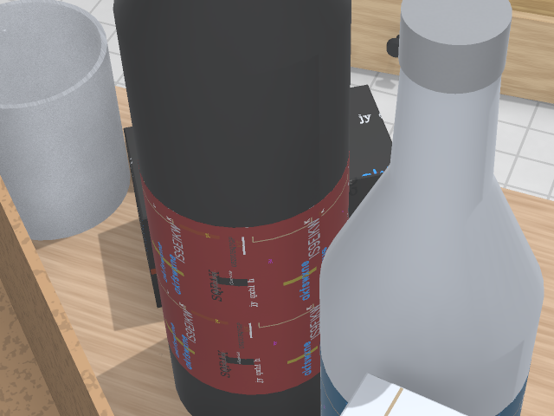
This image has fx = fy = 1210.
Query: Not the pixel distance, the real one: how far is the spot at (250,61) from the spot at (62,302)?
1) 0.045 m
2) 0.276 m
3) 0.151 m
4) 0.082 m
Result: 2)
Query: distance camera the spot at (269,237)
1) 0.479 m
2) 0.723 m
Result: 1)
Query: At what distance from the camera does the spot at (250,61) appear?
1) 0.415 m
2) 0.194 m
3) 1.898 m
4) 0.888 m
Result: 1)
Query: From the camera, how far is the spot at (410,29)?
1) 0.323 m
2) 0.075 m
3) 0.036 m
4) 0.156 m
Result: 1)
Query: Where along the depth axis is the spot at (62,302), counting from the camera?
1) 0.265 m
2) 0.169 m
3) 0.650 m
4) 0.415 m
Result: 3)
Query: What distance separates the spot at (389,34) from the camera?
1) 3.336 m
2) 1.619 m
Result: 2)
